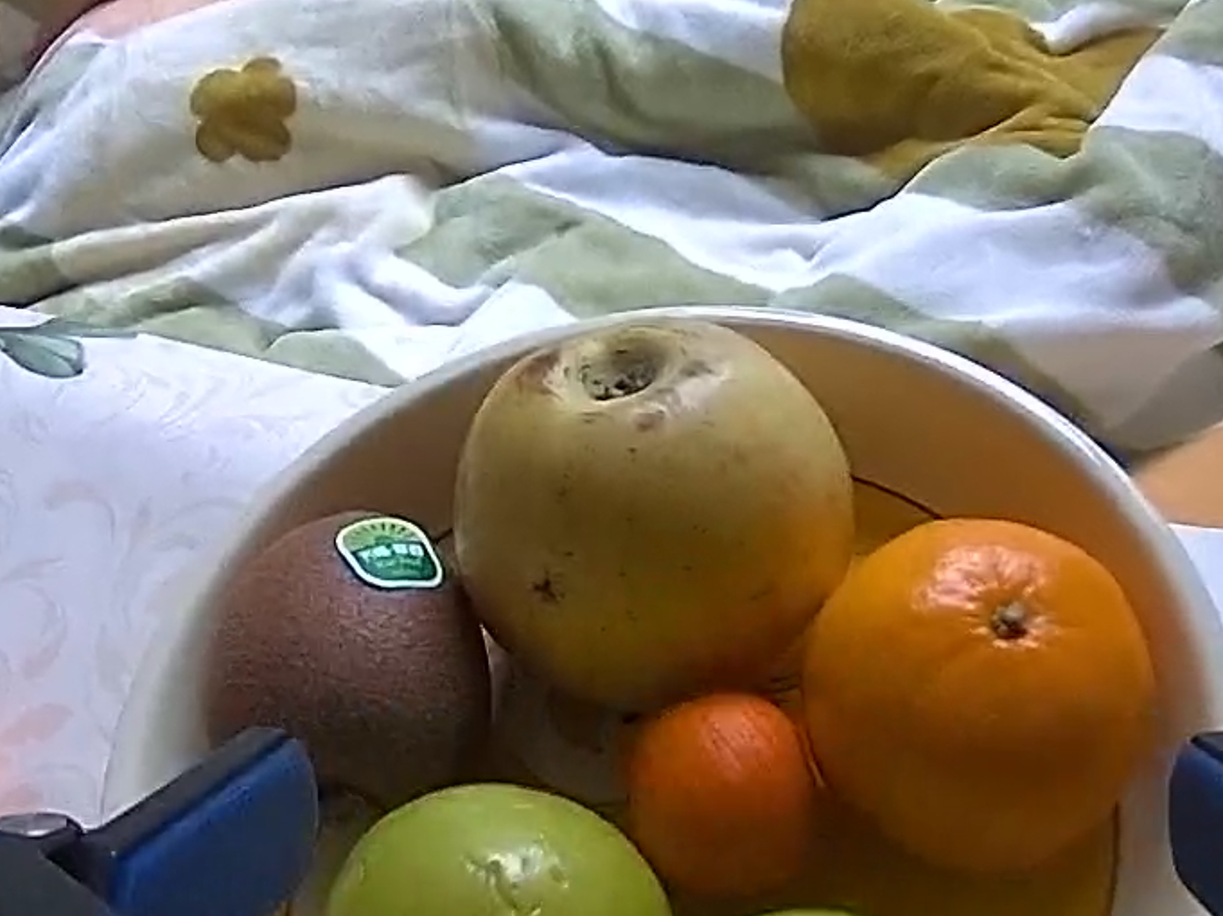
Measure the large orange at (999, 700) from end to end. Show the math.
Physical size ~ 5.6 cm
Endpoints: (822, 612), (1132, 767)
Size in the image = sqrt((1132 - 822)**2 + (767 - 612)**2) = 347 px
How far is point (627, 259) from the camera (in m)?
0.609
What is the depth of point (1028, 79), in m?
0.598
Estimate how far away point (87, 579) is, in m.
0.296
